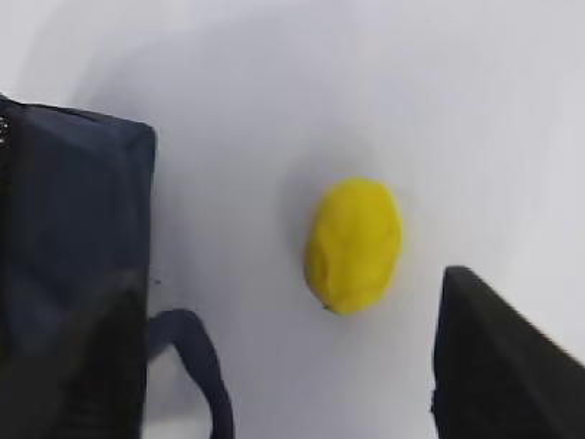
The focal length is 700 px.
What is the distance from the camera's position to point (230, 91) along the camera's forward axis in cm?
44.1

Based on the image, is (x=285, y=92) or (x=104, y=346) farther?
(x=285, y=92)

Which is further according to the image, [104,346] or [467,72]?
[467,72]

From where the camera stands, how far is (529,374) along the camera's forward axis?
0.282 ft

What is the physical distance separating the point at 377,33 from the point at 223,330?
20.0 centimetres

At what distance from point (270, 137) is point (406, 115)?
3.27 inches

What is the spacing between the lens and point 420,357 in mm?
393

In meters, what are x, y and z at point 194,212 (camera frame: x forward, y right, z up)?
(0.436, -0.060, 0.005)

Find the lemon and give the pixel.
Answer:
[355,243]

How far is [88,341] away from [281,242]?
329mm

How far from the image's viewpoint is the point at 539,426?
0.077 m

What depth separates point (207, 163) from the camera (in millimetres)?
438

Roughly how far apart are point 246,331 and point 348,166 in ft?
0.375

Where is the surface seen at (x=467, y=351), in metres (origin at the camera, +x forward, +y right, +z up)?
(0.101, 0.025, -0.019)

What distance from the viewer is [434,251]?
396mm

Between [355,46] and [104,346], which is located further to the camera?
[355,46]

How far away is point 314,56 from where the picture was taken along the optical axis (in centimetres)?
43.1

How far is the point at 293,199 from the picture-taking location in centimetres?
42.2
